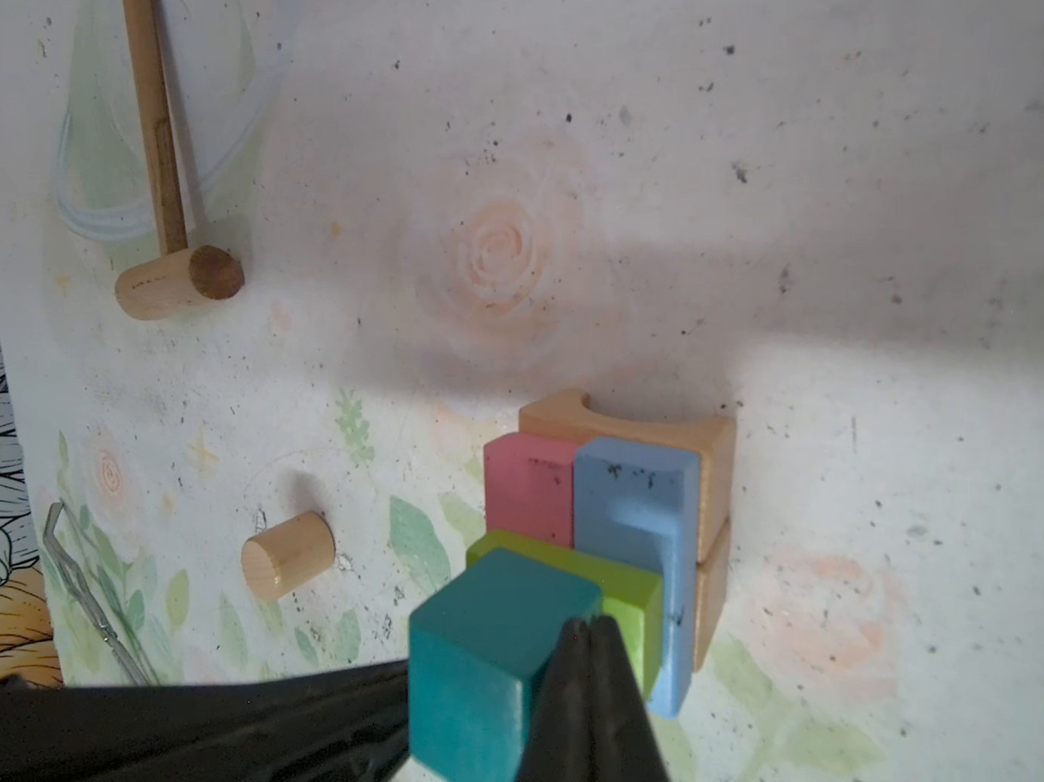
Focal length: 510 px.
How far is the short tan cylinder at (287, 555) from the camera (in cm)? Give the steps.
True size ≈ 2.8 cm
Endpoints: (273, 526), (301, 583)
Apparent size = √((301 − 273)² + (583 − 526)²) = 64 px
Depth = focal length × true size ÷ apparent size = 510 × 2.8 ÷ 64 = 22.3 cm
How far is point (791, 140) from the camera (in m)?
0.134
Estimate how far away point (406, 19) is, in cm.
18.7
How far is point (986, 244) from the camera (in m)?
0.119
